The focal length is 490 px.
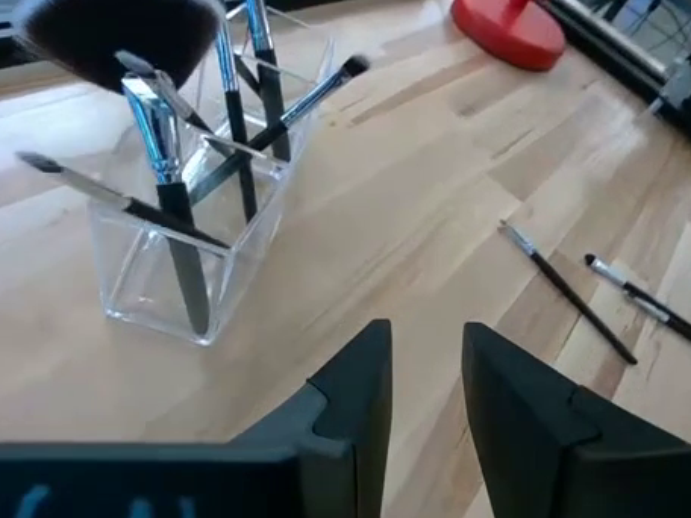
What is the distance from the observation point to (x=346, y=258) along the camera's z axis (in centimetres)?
30.3

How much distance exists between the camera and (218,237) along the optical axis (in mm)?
274

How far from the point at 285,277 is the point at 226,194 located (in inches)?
2.30

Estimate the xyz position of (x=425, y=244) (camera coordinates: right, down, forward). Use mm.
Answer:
(55, -10, 332)

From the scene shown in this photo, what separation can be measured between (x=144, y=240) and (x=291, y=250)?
0.08 metres

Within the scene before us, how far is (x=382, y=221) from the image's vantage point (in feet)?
1.09

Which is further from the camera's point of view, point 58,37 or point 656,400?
point 656,400

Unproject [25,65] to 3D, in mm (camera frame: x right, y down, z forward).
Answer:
(-195, -118, 318)

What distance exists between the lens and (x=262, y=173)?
30.4 cm

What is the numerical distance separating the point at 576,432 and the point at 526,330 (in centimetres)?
27.0

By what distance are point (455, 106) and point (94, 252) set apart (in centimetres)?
33.2

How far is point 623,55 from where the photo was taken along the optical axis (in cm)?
64.1

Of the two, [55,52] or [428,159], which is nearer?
[55,52]

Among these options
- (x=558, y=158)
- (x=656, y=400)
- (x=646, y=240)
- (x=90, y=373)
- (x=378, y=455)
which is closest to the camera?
(x=378, y=455)

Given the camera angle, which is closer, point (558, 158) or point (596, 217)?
point (596, 217)

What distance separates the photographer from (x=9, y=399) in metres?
0.21

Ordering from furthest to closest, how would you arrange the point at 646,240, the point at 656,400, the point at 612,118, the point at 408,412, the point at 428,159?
the point at 612,118 → the point at 646,240 → the point at 428,159 → the point at 656,400 → the point at 408,412

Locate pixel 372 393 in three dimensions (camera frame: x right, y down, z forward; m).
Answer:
(0.004, 0.019, 0.071)

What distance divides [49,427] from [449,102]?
0.40 m

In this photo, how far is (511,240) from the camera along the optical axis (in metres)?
0.36

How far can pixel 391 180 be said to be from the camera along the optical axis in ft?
1.19

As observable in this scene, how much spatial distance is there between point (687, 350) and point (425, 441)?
0.806 feet

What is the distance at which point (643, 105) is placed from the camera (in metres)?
0.61
